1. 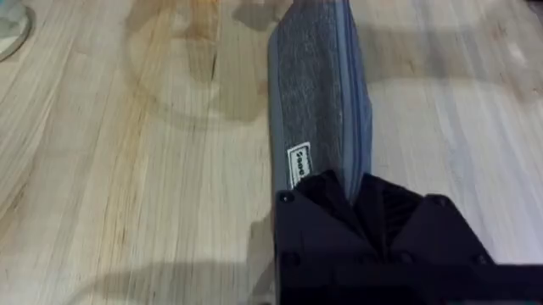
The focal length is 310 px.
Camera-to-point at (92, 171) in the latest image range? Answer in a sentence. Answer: In camera coordinates, the point at (92, 171) in the latest image has a depth of 253 mm.
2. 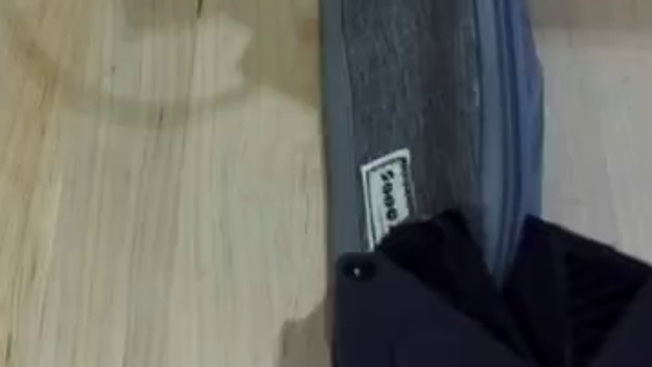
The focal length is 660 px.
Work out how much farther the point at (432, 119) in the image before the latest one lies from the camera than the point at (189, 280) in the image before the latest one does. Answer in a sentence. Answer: How much farther the point at (432, 119) in the image before the latest one is than the point at (189, 280) in the image before the latest one from the camera: 79 mm.
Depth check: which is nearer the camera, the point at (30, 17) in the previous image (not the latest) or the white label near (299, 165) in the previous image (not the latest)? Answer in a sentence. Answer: Comparing how far the point at (30, 17) in the previous image (not the latest) and the white label near (299, 165) in the previous image (not the latest) are from the camera, the nearer is the white label near (299, 165) in the previous image (not the latest).
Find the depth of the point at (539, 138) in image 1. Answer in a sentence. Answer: The range from the camera to the point at (539, 138) in image 1 is 312 mm.
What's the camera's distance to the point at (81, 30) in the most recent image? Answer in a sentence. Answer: The point at (81, 30) in the most recent image has a depth from the camera of 290 mm.
